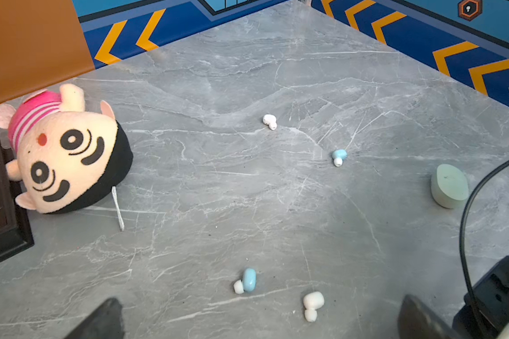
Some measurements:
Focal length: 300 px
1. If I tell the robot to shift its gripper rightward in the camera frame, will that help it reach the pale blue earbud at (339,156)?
yes
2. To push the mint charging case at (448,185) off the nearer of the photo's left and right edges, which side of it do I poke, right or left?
left
